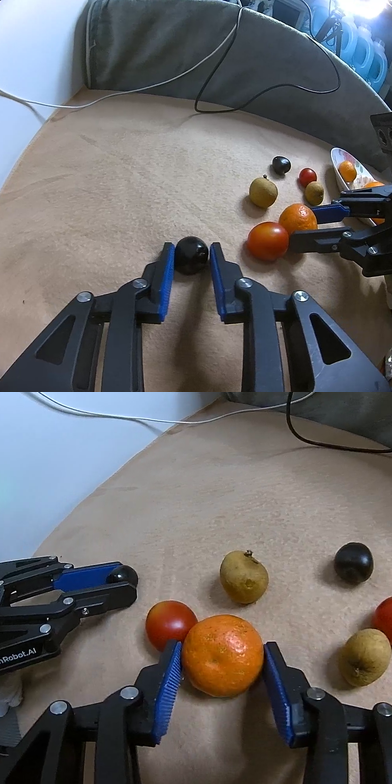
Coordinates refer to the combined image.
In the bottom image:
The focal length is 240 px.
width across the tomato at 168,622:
3 cm
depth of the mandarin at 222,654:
10 cm
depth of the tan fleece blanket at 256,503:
17 cm
